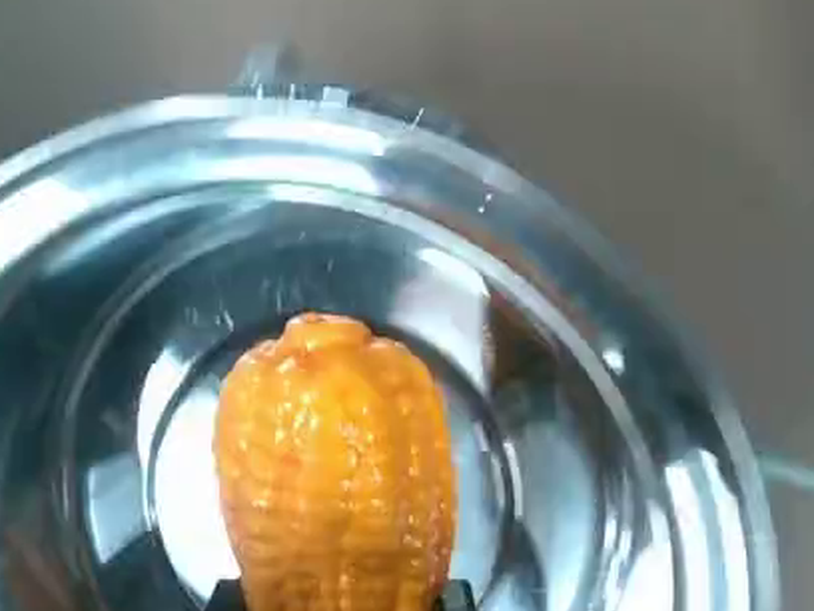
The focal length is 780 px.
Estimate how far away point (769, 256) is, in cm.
28.7
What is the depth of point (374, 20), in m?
0.297
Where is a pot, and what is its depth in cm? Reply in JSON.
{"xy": [2, 490], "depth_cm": 23.0}
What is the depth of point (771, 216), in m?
0.286
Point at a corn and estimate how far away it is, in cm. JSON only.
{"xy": [332, 438], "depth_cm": 12.5}
